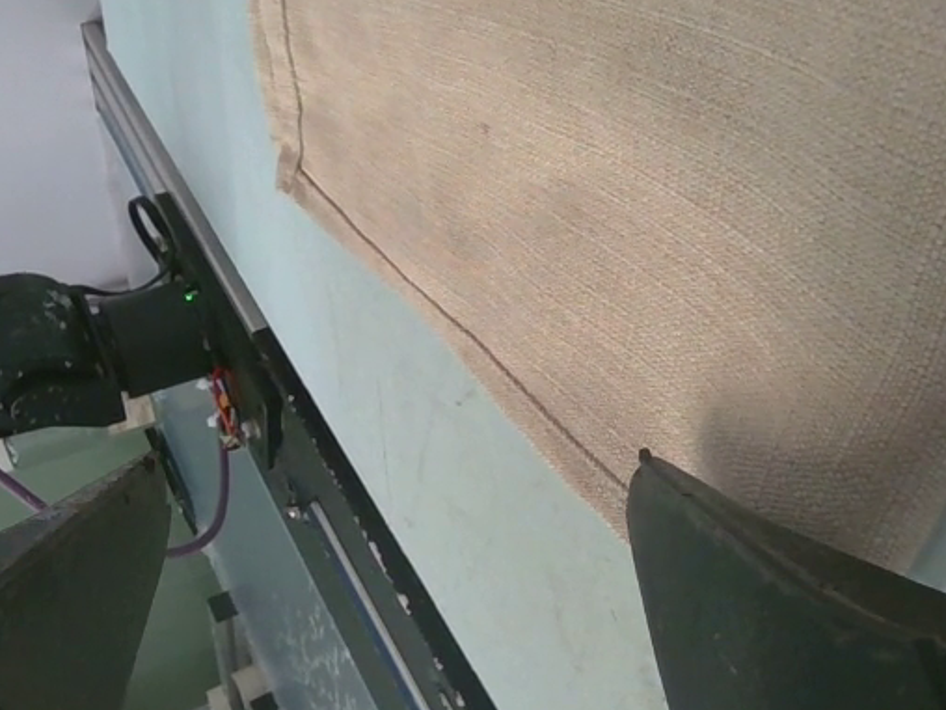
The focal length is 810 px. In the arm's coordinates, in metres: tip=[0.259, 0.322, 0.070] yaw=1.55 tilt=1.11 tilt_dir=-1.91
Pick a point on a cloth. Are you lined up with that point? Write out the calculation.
Cloth: at (736, 166)
Where the gripper would land, going straight down: (633, 385)
Offset right in the image ≈ 0.014 m
Offset up in the image ≈ 0.052 m
Image right, in the arm's axes = (cos(yaw), sin(yaw)) = (cos(1.55), sin(1.55)) = (0.021, 1.000)
Image up, in the arm's axes = (-sin(yaw), cos(yaw)) = (-1.000, 0.021)
Move = offset right * image right + offset up * image up = 0.014 * (0.021, 1.000) + 0.052 * (-1.000, 0.021) = (-0.052, 0.015) m
Target = tip + move = (0.259, 0.322) + (-0.052, 0.015) = (0.207, 0.337) m
Length of the move = sqrt((-0.052)^2 + 0.015^2) = 0.054 m
Lined up (within 0.02 m)? 0.054 >= 0.02, so no
